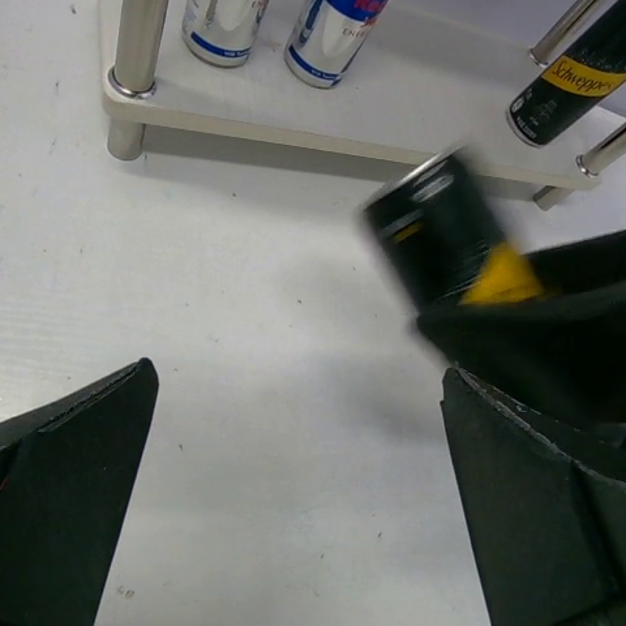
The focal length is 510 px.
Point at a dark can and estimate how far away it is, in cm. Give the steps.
Pixel: (433, 224)
Edge pixels: (399, 277), (496, 220)
Apparent size = sqrt((496 - 399)^2 + (277 - 220)^2) = 113 px
True size: about 4.4 cm
Distance = focal length * true size / apparent size = 510 * 4.4 / 113 = 19.9 cm
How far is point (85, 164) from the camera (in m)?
0.371
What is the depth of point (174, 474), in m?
0.312
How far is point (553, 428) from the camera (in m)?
0.098
